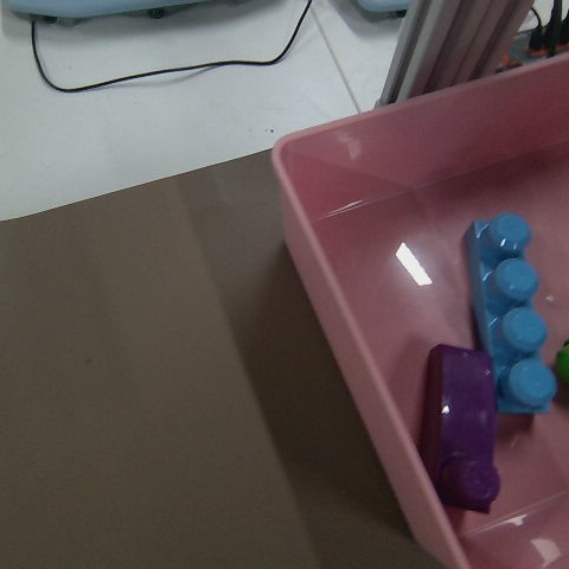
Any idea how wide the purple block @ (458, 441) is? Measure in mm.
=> 41
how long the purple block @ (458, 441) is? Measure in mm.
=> 91
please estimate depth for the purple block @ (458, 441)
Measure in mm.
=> 310
